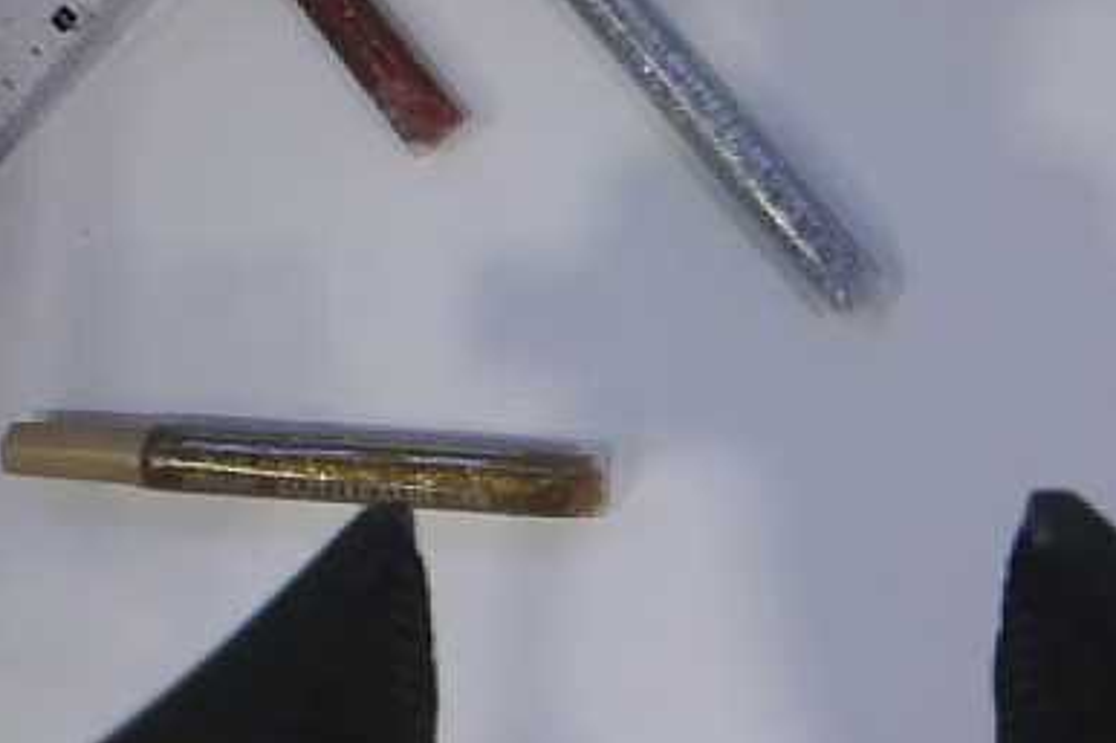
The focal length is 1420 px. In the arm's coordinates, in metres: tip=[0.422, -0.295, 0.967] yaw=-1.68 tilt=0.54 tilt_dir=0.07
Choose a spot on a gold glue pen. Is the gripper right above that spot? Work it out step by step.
Gold glue pen: pixel (310, 466)
Spot straight below the gripper: (782, 444)
Offset right in the picture ≈ -0.099 m
Offset up in the picture ≈ -0.004 m
Picture right, in the arm's axes = (cos(yaw), sin(yaw)) = (cos(-1.68), sin(-1.68)) = (-0.109, -0.994)
Picture up, in the arm's axes = (-sin(yaw), cos(yaw)) = (0.994, -0.109)
Move = offset right · picture right + offset up · picture up = -0.099 · (-0.109, -0.994) + (-0.004) · (0.994, -0.109) = (0.007, 0.099) m
Goal = tip + move = (0.422, -0.295) + (0.007, 0.099) = (0.429, -0.196) m
Length of the move = √(0.007² + 0.099²) = 0.099 m
Lined up (within 0.02 m)? 0.099 ≥ 0.02, so no
